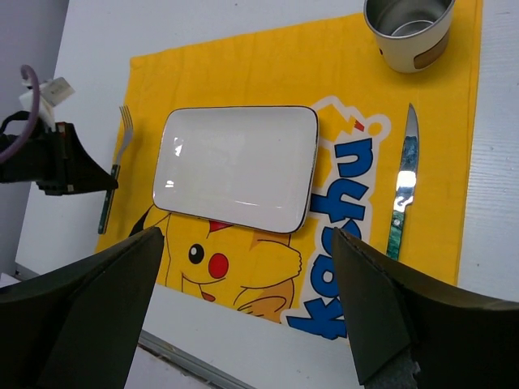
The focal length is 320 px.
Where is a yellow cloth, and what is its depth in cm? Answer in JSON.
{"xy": [325, 65], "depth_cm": 40.1}
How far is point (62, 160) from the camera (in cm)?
41.9
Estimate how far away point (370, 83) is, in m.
0.371
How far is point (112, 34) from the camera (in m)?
0.640
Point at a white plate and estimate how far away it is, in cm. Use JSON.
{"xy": [235, 165], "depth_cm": 42.7}
